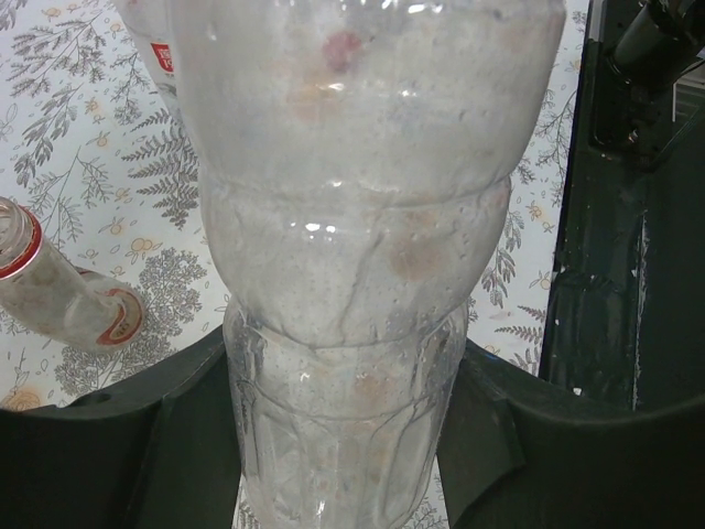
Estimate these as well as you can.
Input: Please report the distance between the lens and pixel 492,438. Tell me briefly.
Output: 7.3cm or so.
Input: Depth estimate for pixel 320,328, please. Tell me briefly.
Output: Depth: 6.7cm.
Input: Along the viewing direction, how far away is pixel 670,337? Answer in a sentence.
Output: Pixel 670,337 sits about 32.8cm away.
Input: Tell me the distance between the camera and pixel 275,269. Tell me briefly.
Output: Close to 6.4cm.
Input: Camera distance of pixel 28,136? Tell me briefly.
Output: Looks like 37.7cm.
